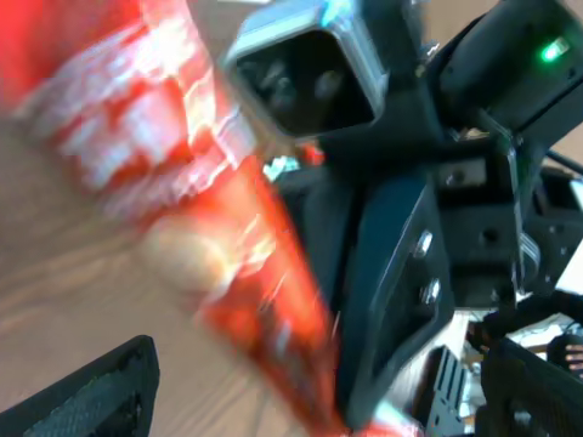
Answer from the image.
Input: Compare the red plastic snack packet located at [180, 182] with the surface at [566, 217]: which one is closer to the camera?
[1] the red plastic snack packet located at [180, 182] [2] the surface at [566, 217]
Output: 1
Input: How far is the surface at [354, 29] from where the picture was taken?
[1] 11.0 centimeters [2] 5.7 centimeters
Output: 1
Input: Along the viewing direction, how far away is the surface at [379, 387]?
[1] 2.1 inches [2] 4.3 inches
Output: 2
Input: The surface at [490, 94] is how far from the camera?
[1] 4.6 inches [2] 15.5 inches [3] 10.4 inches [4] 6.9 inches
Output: 4
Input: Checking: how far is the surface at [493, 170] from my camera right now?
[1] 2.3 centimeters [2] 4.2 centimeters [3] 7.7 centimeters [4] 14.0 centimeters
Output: 4
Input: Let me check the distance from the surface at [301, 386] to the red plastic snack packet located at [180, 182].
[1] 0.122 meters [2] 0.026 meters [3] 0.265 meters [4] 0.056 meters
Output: 4
